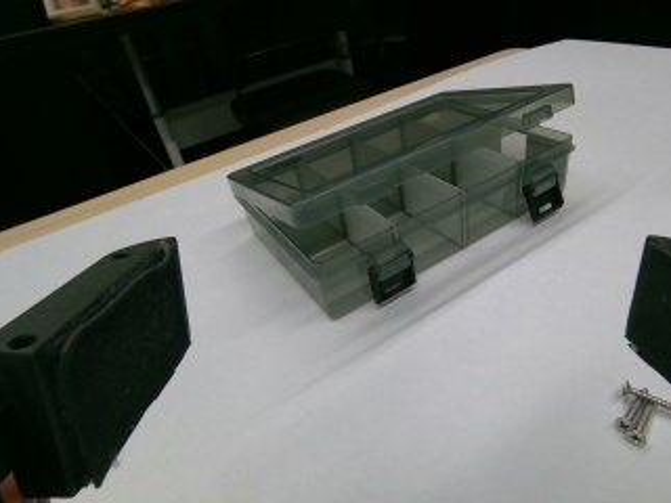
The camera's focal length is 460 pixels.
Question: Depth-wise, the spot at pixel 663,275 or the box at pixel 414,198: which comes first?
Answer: the spot at pixel 663,275

